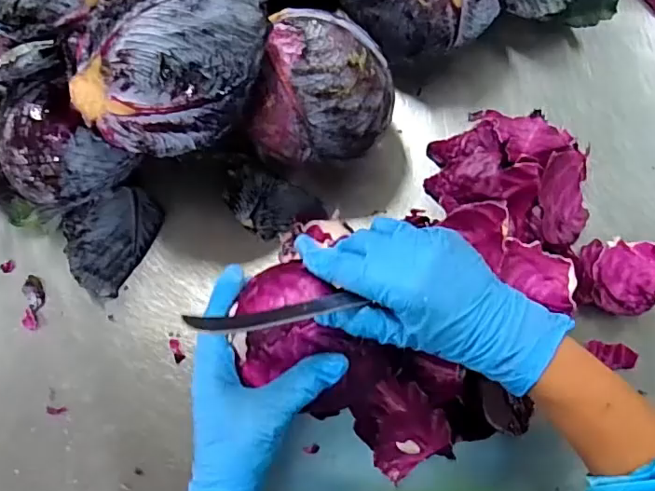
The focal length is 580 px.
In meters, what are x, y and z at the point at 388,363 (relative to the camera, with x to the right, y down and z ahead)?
(0.048, 0.092, 0.442)

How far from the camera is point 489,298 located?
1.111ft

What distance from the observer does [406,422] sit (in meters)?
0.449

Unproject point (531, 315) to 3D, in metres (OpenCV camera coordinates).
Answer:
(0.128, 0.041, 0.342)

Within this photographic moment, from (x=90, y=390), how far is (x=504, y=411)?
0.370 metres

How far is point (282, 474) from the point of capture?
0.598 meters

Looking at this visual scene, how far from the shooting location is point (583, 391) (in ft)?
1.052

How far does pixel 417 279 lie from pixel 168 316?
0.261m

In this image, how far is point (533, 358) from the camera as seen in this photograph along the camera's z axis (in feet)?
1.075

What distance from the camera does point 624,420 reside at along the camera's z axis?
0.997 ft

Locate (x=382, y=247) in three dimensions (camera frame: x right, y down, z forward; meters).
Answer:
(0.032, 0.001, 0.339)

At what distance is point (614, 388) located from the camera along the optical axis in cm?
31.4

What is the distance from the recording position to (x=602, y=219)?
487 mm

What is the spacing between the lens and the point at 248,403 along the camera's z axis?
346 mm
